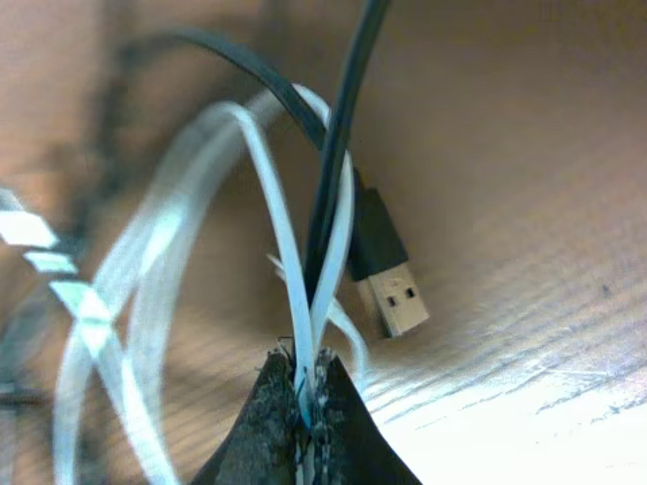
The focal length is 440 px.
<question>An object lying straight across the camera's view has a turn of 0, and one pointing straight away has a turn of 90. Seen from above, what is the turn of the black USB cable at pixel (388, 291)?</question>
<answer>68 degrees.</answer>
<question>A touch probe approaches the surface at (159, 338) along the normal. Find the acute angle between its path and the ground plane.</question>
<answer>90 degrees.</answer>
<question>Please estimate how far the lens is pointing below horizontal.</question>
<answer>77 degrees.</answer>
